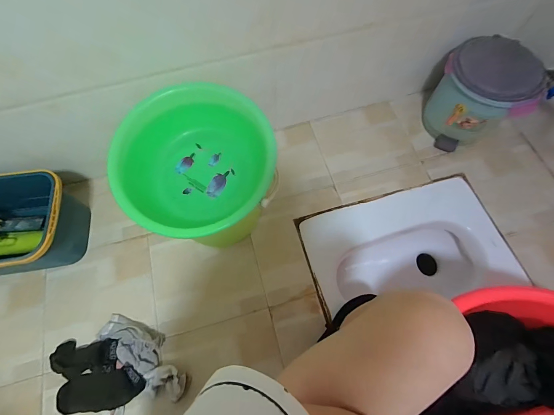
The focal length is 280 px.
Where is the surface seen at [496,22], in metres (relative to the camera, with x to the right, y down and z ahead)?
(0.706, -0.597, 0.906)

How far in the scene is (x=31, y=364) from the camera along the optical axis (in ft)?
2.41

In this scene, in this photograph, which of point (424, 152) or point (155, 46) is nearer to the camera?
point (155, 46)

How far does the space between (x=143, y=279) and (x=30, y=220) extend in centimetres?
37.3

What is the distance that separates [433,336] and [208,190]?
20.47 inches

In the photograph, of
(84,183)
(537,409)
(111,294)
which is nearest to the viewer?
(537,409)

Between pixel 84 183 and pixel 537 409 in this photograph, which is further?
pixel 84 183

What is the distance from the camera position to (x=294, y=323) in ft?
2.49

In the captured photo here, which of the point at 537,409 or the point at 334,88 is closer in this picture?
the point at 537,409

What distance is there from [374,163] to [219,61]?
561mm

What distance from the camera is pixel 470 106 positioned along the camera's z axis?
2.646 ft

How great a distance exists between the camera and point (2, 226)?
2.599 ft

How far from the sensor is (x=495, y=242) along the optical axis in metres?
0.82

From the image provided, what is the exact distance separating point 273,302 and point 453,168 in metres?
0.73

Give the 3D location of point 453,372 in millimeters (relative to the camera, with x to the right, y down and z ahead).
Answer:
(189, 177, 310)

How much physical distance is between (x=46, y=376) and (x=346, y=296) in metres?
0.82

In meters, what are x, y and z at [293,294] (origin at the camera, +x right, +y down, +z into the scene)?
(0.043, 0.241, 0.783)

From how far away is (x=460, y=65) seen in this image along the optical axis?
2.584 ft

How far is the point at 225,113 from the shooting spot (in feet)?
2.37

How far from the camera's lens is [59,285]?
2.607ft

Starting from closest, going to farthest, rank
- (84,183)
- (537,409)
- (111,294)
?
(537,409) → (111,294) → (84,183)

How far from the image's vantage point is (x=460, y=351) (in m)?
0.31

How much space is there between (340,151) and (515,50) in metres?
0.50
